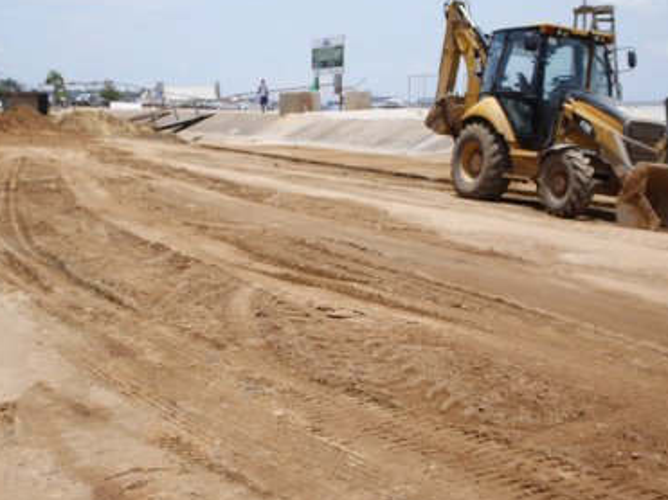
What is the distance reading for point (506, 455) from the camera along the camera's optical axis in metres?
4.31

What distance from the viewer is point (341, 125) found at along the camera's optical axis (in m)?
33.7

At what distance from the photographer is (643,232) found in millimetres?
11301

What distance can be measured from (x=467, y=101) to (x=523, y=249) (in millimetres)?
6482

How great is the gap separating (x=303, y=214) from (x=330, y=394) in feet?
23.9

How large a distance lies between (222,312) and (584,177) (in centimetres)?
712

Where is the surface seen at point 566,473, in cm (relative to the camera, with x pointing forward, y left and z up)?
(413, -107, -104)

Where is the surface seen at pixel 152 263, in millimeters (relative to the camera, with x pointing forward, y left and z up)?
(8731, 1833, -136)

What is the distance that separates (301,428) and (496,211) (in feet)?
30.2

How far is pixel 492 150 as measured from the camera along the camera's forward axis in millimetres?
14163

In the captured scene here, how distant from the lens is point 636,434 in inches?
181

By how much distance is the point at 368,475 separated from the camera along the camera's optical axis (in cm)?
408

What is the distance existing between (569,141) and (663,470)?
31.4 feet

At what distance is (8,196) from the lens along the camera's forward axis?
46.8 feet

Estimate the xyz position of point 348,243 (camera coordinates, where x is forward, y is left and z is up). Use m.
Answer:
(9.79, -0.16, 0.07)

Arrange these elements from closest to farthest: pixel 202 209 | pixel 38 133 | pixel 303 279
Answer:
1. pixel 303 279
2. pixel 202 209
3. pixel 38 133

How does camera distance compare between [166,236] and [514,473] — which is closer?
[514,473]

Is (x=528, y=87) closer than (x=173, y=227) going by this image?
No

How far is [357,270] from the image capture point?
8.36 metres

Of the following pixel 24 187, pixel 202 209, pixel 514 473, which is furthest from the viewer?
pixel 24 187

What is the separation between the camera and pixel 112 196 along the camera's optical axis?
553 inches

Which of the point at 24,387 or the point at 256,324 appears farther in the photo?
the point at 256,324

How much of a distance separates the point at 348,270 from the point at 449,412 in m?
3.62
